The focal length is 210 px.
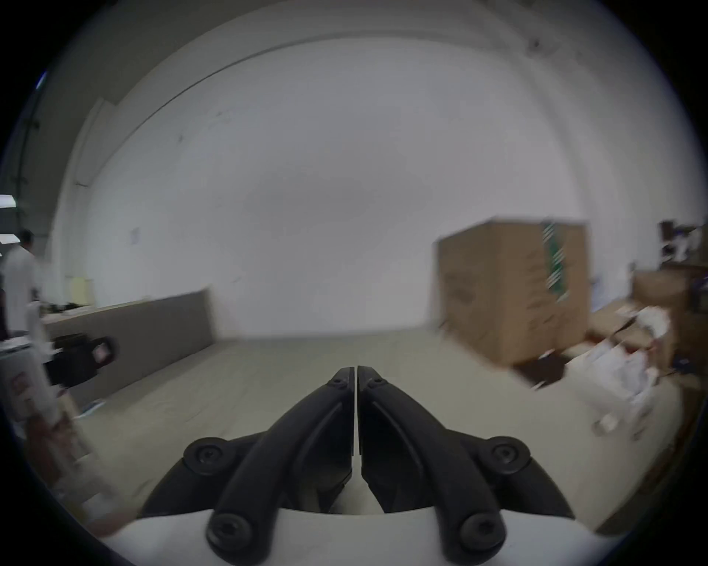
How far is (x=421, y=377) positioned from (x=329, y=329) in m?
0.708

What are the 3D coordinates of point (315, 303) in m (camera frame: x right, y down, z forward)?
(-0.228, 0.116, 1.213)

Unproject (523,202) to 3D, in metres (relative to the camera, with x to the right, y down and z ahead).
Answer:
(1.158, -0.550, 1.053)

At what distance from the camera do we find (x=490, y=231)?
0.538 meters

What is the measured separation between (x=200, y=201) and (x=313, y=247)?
1.009 m

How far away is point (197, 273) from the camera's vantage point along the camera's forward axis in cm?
126.6

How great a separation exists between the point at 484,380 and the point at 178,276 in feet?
6.489

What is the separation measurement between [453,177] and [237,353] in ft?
5.354

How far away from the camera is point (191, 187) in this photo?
122.1 cm

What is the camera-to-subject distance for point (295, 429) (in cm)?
5.8

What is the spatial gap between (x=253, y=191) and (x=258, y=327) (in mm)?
895

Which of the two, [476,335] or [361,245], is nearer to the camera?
[476,335]

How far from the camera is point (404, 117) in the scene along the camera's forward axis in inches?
43.07

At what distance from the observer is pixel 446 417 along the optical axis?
399 millimetres

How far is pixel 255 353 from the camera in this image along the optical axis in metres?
0.981

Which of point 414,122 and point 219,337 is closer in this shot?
point 414,122

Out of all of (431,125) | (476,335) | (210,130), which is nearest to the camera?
(476,335)

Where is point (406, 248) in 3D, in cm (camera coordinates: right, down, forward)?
(29.8, -19.9, 115.0)

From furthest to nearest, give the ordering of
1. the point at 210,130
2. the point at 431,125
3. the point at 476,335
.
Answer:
1. the point at 210,130
2. the point at 431,125
3. the point at 476,335

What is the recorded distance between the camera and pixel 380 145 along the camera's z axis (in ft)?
3.676

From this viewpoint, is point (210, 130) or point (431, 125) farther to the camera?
point (210, 130)

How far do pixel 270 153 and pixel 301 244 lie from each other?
27.61 inches

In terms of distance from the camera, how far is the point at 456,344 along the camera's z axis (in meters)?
0.822
